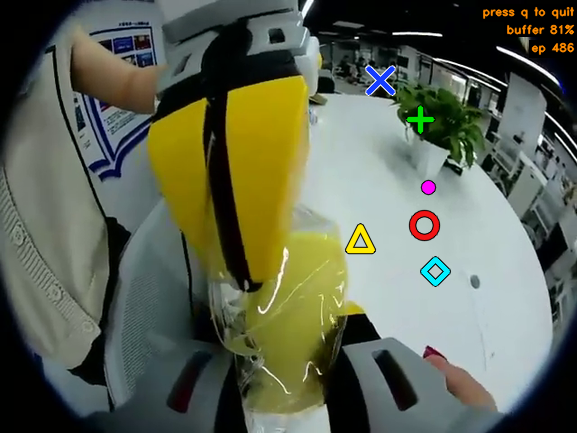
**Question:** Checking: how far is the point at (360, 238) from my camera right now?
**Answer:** 0.397 m from the camera.

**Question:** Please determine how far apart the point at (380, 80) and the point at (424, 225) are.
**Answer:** The distance is about 5.694 m.

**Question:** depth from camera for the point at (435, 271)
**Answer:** That's 0.317 m.

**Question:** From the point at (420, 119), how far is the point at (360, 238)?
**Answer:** Looks like 0.442 m.

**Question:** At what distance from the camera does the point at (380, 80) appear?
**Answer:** Roughly 3.980 m.

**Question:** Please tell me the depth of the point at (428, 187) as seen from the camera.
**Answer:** I'd say 0.505 m.

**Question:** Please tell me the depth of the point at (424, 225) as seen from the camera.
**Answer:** It's roughly 0.404 m from the lens.

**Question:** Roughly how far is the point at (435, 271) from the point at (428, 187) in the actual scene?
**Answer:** approx 0.317 m

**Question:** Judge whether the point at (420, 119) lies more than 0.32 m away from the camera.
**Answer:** Yes

